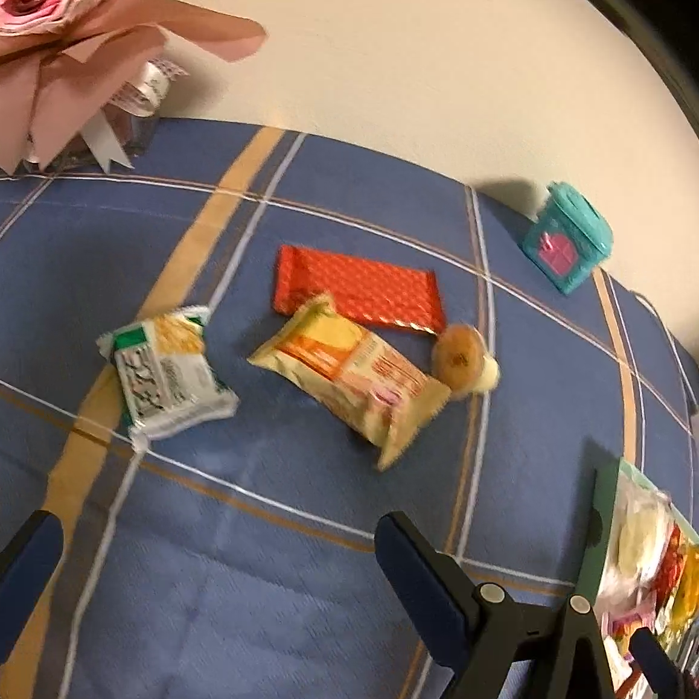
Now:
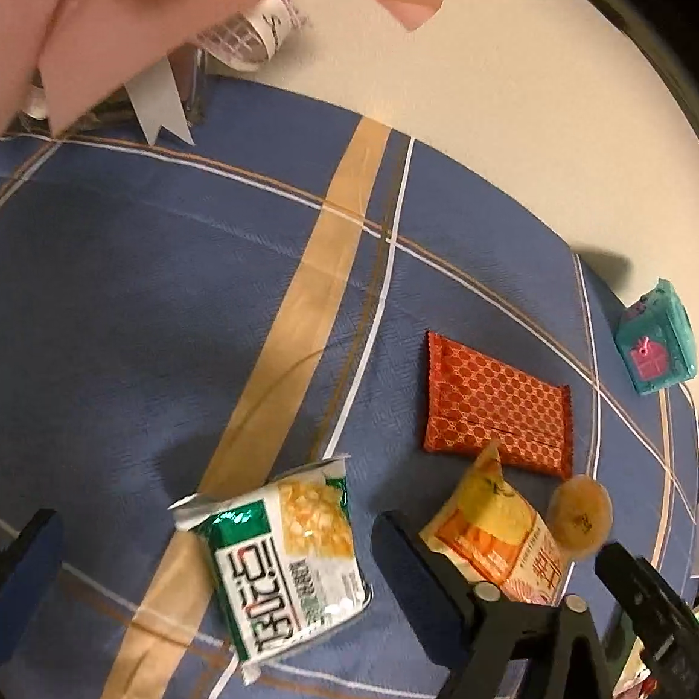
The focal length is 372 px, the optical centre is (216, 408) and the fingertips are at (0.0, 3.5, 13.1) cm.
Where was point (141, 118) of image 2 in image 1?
[97, 157]
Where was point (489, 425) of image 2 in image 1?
[336, 293]
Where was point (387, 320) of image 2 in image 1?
[252, 244]
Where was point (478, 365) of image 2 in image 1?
[324, 258]
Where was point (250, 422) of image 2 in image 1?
[151, 306]
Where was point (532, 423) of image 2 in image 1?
[385, 291]
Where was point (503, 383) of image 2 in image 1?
[351, 267]
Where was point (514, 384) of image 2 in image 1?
[364, 267]
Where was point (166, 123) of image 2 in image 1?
[114, 157]
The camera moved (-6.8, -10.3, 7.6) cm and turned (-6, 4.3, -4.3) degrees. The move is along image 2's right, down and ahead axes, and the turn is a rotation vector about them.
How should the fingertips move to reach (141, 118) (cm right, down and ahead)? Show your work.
In image 1: (97, 157)
Lens distortion: too large to triangulate
Depth by eye ~ 16.3 cm
Right of the camera ~ -4.3 cm
Down from the camera ~ -16.7 cm
From the fingertips = (right, down, depth) - fingertips = (-4.3, -16.7, 16.3) - (0.0, 3.5, 13.1) = (-4.3, -20.2, 3.2) cm
Between the fingers? no
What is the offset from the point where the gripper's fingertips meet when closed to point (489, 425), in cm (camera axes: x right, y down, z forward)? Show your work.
In image 1: (336, 293)
Lens distortion: too large to triangulate
Depth by eye ~ 14.9 cm
Right of the camera ~ 13.7 cm
Down from the camera ~ 0.8 cm
From the fingertips = (right, down, depth) - fingertips = (13.7, 0.8, 14.9) - (0.0, 3.5, 13.1) = (13.7, -2.7, 1.8) cm
Between the fingers? no
